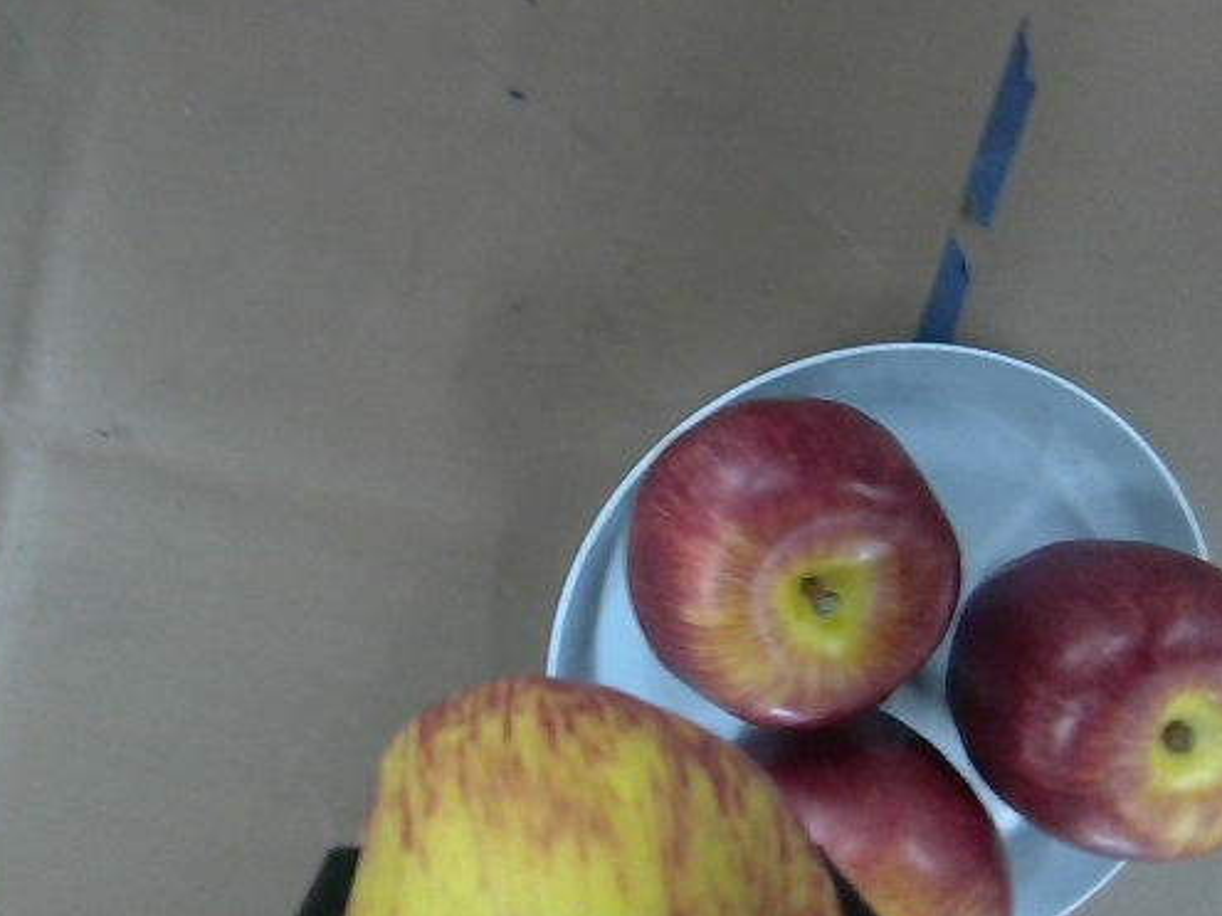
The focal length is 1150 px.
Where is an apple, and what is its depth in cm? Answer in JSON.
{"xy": [1109, 665], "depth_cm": 26.3}
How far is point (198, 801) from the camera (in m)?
0.34
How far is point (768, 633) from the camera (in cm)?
25.6
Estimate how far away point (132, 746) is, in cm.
33.4
